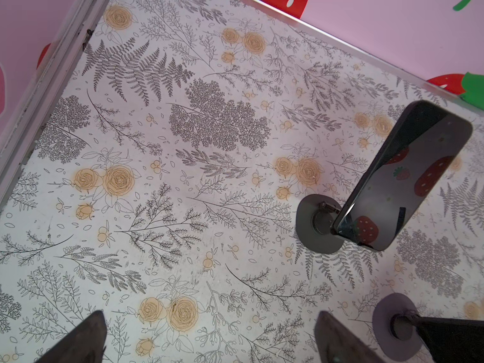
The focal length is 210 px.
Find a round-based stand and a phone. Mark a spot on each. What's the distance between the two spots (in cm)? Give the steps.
Round-based stand: pixel (313, 219), depth ≈ 31.1 cm
Phone: pixel (429, 134), depth ≈ 20.7 cm
Difference across the image ≈ 10.8 cm
Depth difference = 31.1 - 20.7 = 10.4 cm
Straight-line distance = √(difference across the image² + depth difference²) = √(10.8² + 10.4²) = 15.0 cm
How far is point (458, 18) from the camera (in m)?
0.311
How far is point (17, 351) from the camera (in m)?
0.232
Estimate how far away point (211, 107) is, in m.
0.318
